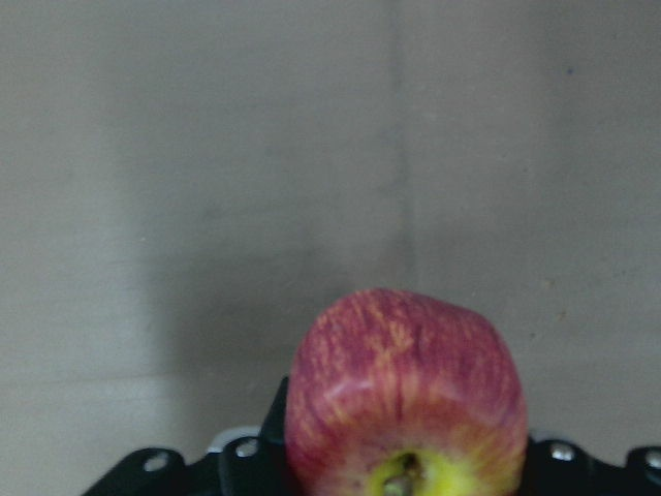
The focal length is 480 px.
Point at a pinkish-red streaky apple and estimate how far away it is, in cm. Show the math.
Pixel: (407, 405)
Edges: (288, 392), (522, 392)
Size in the image = 522 - 288 = 234 px
Real size ≈ 5.6 cm
Distance = focal length × real size / size in the image = 480 × 5.6 / 234 = 11.5 cm
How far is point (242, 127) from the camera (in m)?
0.166
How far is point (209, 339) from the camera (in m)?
0.175
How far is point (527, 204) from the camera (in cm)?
16.3
